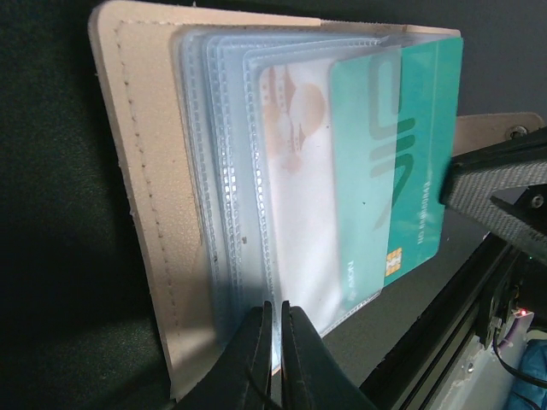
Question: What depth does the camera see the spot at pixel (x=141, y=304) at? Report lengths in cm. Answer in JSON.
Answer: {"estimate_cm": 7.4}

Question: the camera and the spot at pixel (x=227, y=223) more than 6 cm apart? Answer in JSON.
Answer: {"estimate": true}

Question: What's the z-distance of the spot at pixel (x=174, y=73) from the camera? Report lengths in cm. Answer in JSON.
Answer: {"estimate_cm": 6.3}

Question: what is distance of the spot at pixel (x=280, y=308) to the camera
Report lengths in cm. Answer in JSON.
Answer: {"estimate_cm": 9.6}

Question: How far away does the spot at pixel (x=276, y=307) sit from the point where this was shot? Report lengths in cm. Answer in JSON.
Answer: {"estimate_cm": 9.5}

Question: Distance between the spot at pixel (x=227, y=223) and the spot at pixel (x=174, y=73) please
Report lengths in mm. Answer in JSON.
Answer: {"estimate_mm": 33}

